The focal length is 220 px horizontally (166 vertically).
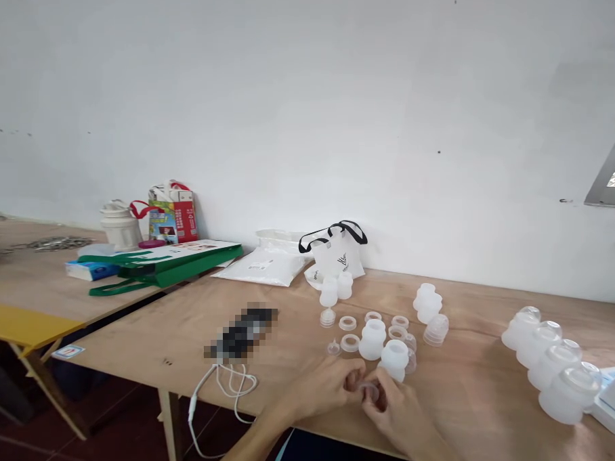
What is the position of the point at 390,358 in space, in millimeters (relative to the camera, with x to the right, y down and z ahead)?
(144, 297, 361)

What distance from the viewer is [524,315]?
41.1 cm

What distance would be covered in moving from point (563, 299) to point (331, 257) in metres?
0.84

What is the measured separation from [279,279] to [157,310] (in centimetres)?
31.4

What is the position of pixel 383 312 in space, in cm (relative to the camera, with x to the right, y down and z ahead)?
(21.5, 30.6, 58.1)

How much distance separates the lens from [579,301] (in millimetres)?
583

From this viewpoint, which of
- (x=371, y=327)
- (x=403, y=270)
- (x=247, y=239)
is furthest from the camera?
(x=247, y=239)

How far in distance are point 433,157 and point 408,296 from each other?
0.60 metres

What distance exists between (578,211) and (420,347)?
2.505 feet

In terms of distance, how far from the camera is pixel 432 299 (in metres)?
0.52

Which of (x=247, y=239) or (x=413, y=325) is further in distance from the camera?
(x=247, y=239)

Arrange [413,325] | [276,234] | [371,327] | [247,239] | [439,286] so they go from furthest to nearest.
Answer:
[247,239] → [276,234] → [439,286] → [413,325] → [371,327]

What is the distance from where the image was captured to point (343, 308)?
605mm

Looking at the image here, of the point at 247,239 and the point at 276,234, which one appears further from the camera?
the point at 247,239

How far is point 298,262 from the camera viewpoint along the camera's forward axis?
2.657ft

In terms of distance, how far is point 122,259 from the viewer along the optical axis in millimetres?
765

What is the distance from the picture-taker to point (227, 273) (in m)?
0.81

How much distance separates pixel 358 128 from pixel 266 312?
2.528 feet

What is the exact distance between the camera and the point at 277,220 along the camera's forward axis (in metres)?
0.96

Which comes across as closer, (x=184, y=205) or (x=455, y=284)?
(x=455, y=284)

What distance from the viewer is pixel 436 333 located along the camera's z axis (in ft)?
1.50

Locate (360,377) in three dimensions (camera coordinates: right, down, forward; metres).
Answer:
(0.090, 0.328, 0.358)

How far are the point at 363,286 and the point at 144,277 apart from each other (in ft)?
2.38
